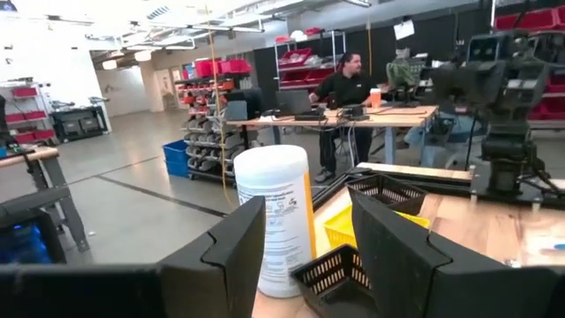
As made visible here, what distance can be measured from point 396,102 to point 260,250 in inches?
111.74

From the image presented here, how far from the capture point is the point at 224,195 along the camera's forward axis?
298.7cm

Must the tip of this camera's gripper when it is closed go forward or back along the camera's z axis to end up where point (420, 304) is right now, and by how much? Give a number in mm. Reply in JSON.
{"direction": "back", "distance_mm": 47}

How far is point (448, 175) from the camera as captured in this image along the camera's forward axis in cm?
78.1

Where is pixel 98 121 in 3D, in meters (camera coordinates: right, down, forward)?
(-3.693, -0.796, 5.613)

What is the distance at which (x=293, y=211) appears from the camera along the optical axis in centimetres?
38.9

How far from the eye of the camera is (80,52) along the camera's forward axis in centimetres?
521.2

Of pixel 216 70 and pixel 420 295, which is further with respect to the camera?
pixel 216 70

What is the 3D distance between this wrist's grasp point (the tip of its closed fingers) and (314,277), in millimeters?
340

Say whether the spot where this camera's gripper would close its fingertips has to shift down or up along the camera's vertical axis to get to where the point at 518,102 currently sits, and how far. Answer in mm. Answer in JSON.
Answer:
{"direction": "up", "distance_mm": 103}

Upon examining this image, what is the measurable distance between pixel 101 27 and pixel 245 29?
99.61 inches

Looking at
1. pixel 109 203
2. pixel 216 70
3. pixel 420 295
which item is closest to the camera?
pixel 420 295

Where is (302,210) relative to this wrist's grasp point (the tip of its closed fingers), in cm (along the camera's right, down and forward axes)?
(1.4, 4.9, 28.8)

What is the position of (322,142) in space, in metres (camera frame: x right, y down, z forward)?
(0.378, -0.190, 2.866)

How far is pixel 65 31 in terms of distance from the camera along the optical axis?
16.465ft

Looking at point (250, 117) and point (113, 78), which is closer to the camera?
point (250, 117)

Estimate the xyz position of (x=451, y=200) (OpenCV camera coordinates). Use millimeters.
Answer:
(383, 90, 653)

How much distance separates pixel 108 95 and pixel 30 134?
1.434 meters

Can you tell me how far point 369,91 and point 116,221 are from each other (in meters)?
2.768

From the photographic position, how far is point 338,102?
111.55 inches

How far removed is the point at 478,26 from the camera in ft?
12.059

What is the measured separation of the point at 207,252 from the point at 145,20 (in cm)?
562.8

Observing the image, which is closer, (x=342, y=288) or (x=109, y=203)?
(x=342, y=288)

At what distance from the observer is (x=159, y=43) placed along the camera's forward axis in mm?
5251

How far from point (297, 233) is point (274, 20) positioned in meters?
5.551

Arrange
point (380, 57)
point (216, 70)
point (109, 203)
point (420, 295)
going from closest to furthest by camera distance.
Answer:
point (420, 295)
point (216, 70)
point (109, 203)
point (380, 57)

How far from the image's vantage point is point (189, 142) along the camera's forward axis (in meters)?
3.476
